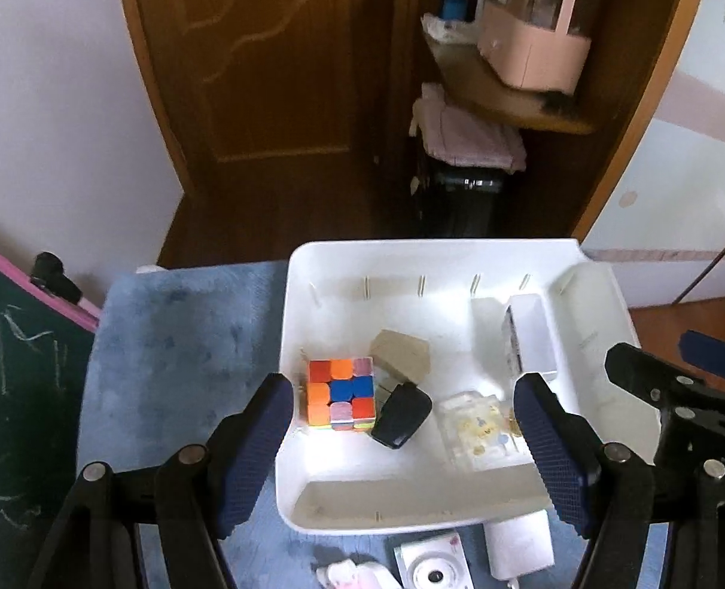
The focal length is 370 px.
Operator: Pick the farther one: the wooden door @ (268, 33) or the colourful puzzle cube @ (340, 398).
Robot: wooden door
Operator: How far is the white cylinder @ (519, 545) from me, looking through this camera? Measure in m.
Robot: 0.226
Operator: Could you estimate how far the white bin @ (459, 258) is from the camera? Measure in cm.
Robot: 33.5
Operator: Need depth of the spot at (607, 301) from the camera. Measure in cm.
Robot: 29.7
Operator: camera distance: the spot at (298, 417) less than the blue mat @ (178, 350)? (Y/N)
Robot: Y.
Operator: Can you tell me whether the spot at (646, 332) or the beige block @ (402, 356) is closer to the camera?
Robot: beige block @ (402, 356)
